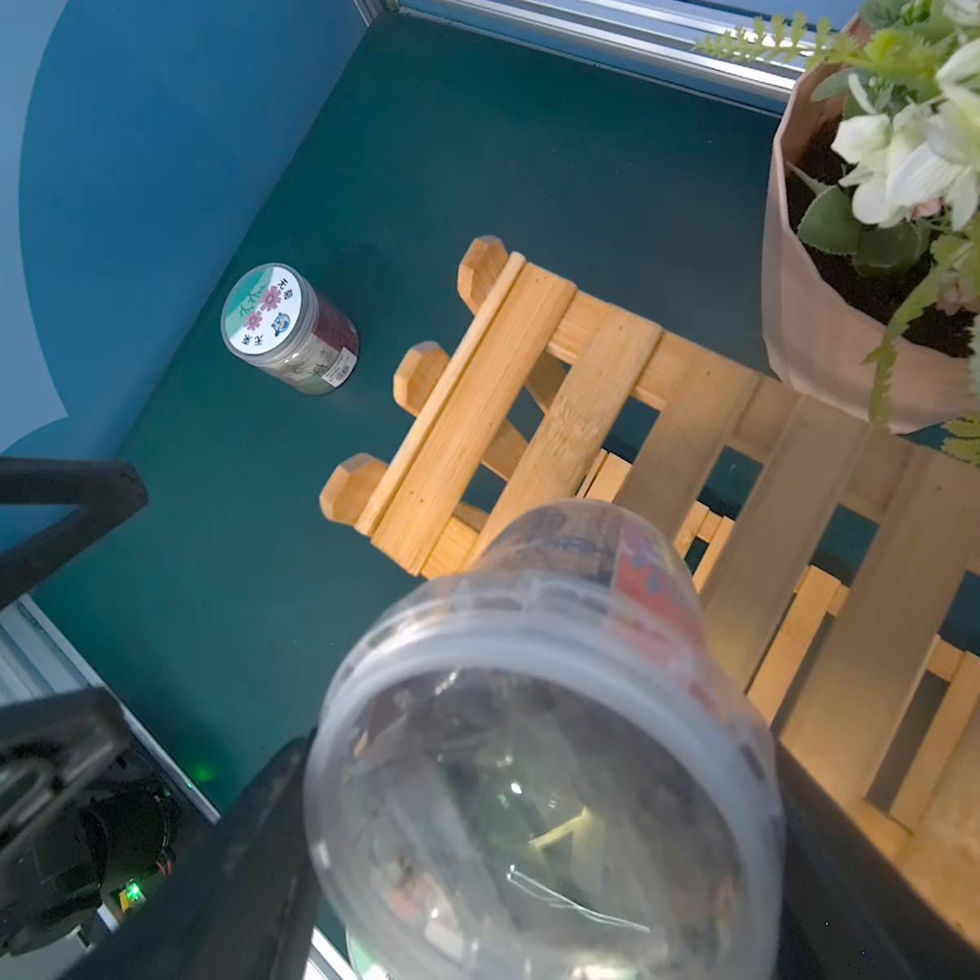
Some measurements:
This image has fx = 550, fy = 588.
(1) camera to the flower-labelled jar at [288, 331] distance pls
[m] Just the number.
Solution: 0.45
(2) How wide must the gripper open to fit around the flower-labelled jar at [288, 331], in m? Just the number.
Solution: 0.08
